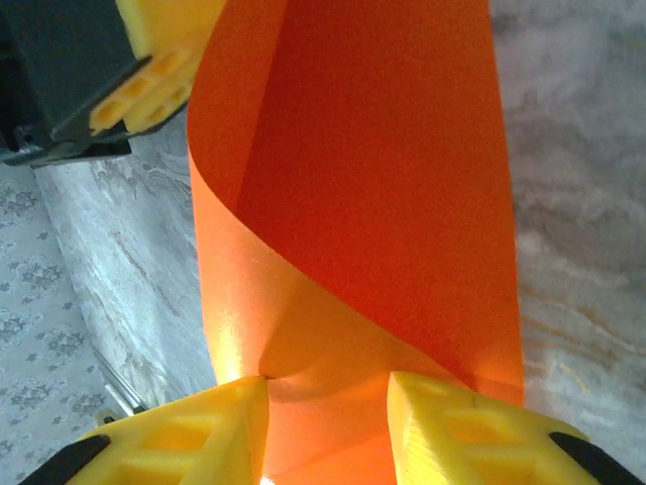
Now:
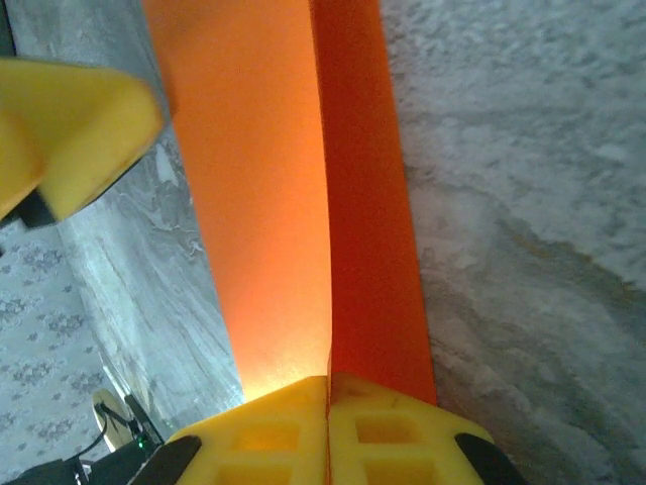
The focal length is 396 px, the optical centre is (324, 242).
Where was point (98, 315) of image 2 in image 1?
[104, 327]
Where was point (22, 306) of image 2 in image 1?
[21, 325]
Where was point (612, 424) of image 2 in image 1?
out of view
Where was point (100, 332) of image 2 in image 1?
[104, 347]
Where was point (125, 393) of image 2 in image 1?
[132, 407]
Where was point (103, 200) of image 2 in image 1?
[125, 186]
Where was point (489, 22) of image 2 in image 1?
out of view
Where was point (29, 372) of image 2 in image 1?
[28, 395]
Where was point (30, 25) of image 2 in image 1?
hidden
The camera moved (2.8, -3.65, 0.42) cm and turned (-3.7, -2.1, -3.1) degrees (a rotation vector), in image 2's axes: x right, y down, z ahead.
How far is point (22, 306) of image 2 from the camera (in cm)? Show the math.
In image 1: (21, 325)
Lens distortion: small
Corrected for the turn = (21, 325) rotated by (3.7, 2.1, 3.1) degrees = (43, 281)
Parallax in y = 281 - 306 = -25 px
Pixels from centre = 281 - 242 = 39 px
Depth = (focal length * move down - pixels from centre * move ahead) / parallax = (396 * (-3.65) - 39 * 0.42) / (-25) = (-1445.4 - 16.38) / (-25) = -1461.78 / (-25) = 58.5 cm
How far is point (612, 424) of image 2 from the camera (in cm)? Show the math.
In image 1: out of view, so can't triangulate
Depth by eye: about 5.9 cm
